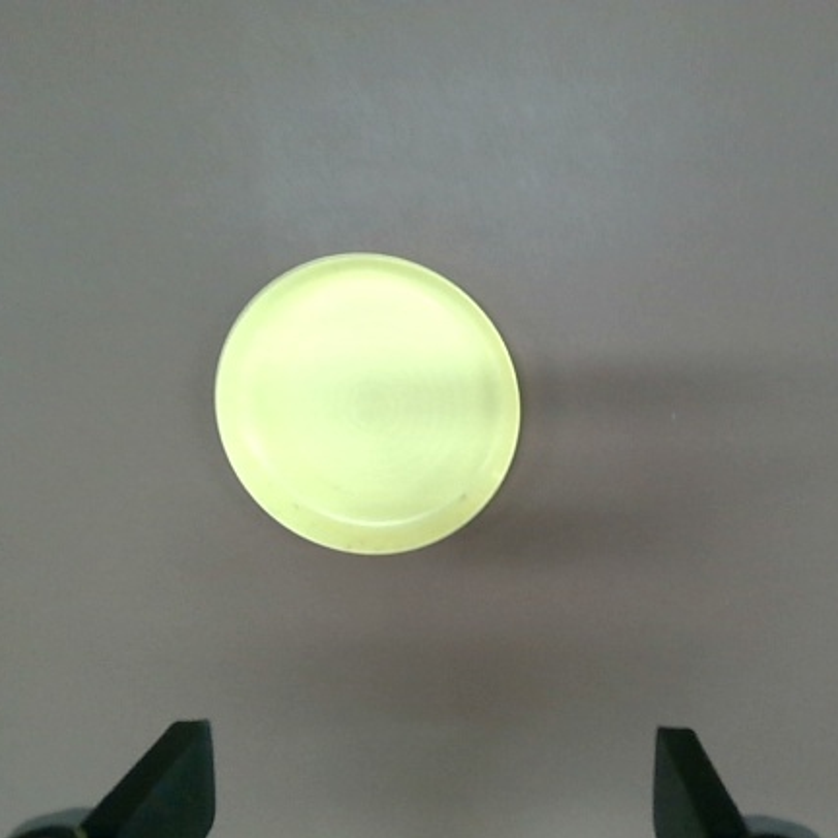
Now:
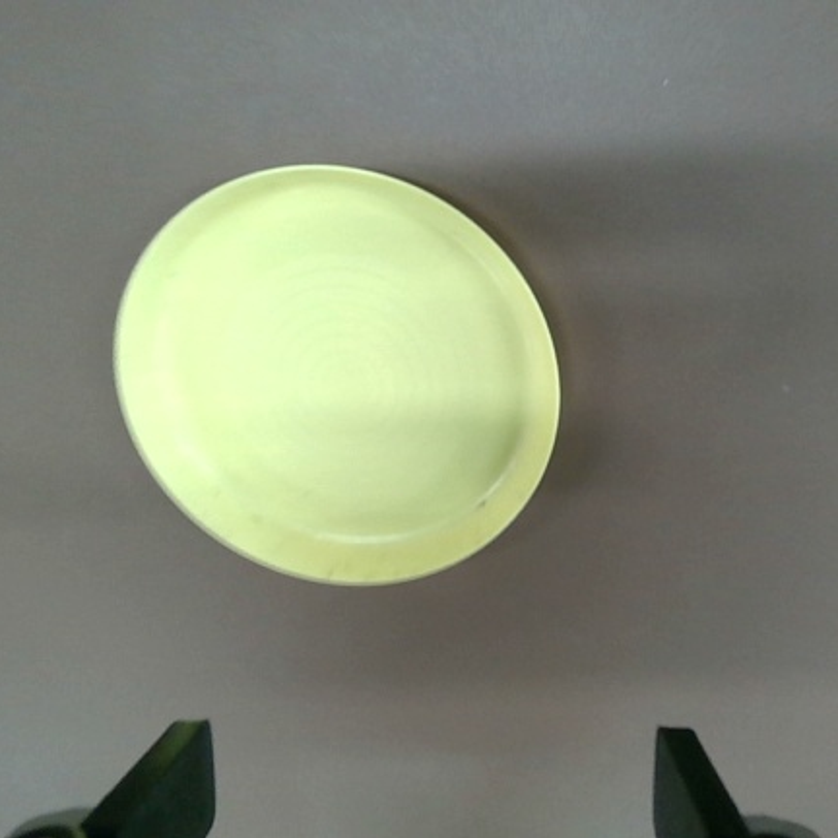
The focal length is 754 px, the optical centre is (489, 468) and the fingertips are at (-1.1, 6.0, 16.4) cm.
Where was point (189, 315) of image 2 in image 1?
[268, 353]
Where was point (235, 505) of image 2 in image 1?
[283, 494]
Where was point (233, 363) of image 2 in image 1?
[295, 389]
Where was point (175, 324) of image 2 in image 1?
[258, 359]
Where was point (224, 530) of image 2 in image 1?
[273, 510]
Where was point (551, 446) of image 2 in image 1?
[511, 454]
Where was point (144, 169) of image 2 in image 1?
[251, 256]
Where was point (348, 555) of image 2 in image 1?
[363, 534]
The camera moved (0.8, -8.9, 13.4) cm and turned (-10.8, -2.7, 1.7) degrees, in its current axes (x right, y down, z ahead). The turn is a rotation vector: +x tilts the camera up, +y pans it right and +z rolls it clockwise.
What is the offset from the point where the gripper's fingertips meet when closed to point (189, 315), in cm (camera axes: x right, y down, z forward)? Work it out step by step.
Same point in image 1: (268, 353)
Lens distortion: small
Without the rotation = (268, 353) rotated by (10.8, 2.7, -1.7) degrees = (291, 210)
Parallax in y = 210 - 315 = -105 px
Pixels from centre = 210 - 468 = -258 px
Depth = (focal length * move down - pixels from centre * move ahead) / parallax = (754 * (-8.9) - (-258) * 13.4) / (-105) = (-6710.6 - (-3457.2)) / (-105) = -3253.4 / (-105) = 31.0 cm
Right of the camera: about -12.5 cm
Down from the camera: about -6.4 cm
From the fingertips = (right, down, depth) - fingertips = (-12.5, -6.4, 31.0) - (-1.1, 6.0, 16.4) = (-11.4, -12.4, 14.6) cm
Between the fingers? no
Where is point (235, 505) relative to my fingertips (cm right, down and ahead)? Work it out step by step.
Same point in image 1: (283, 494)
Lens distortion: small
Without the rotation = (283, 494) rotated by (10.8, 2.7, -1.7) degrees = (318, 357)
Parallax in y = 357 - 505 = -148 px
Pixels from centre = 357 - 468 = -111 px
Depth = (focal length * move down - pixels from centre * move ahead) / parallax = (754 * (-8.9) - (-111) * 13.4) / (-148) = (-6710.6 - (-1487.4)) / (-148) = -5223.2 / (-148) = 35.3 cm
Right of the camera = (x - centre x) * depth / focal length = (235 - 489) * 35.3 / 754 = -11.9 cm
Down from the camera = (y - centre y) * depth / focal length = (505 - 468) * 35.3 / 754 = 1.7 cm
From the fingertips = (right, down, depth) - fingertips = (-11.9, 1.7, 35.3) - (-1.1, 6.0, 16.4) = (-10.8, -4.3, 18.9) cm
Between the fingers? no
